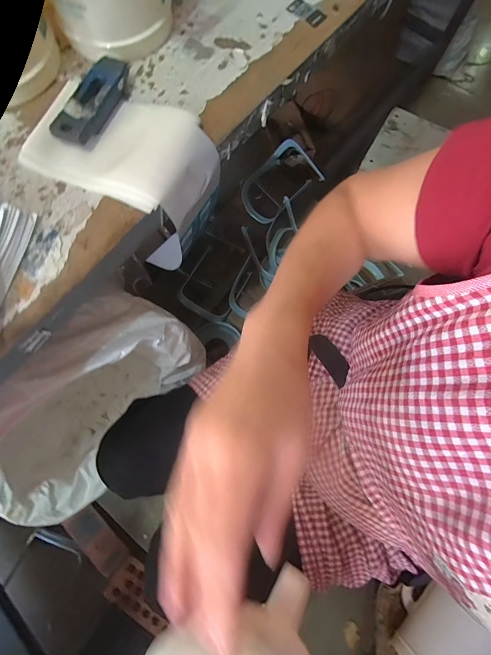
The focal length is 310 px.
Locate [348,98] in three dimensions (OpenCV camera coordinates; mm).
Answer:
(396, -882, 1192)

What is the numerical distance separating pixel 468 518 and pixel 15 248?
47.2cm

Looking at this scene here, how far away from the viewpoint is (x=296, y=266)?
0.262 metres

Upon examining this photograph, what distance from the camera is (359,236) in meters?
0.295

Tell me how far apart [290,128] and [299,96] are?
113 millimetres

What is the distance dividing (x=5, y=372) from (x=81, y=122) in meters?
0.310

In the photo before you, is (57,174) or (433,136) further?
(433,136)

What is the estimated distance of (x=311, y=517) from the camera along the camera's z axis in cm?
41.9

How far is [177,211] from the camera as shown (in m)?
0.395

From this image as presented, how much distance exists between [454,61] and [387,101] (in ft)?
1.135

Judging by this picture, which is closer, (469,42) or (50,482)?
(50,482)

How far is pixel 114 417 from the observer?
70.3cm

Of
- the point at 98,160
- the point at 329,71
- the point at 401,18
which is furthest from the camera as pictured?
the point at 401,18

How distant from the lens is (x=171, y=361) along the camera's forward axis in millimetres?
539

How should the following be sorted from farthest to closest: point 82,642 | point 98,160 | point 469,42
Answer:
point 469,42 > point 82,642 > point 98,160

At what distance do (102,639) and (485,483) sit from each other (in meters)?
0.925

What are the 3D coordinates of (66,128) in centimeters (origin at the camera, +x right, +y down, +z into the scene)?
(-21.5, -24.0, 37.2)

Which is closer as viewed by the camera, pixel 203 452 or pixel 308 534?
pixel 203 452

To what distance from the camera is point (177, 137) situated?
0.371 metres

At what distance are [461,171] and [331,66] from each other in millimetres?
1178

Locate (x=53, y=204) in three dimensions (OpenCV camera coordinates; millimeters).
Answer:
(-229, -148, 369)

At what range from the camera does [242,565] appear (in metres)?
0.152

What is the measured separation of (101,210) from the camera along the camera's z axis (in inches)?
14.46
